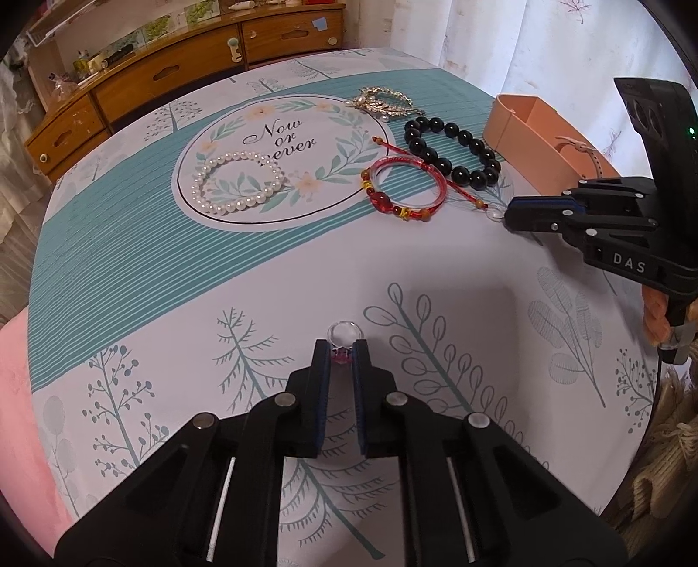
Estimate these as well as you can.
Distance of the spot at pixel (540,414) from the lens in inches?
4.4 in
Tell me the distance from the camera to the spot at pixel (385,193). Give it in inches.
6.7 in
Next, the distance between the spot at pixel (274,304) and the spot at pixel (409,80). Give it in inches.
13.8 in
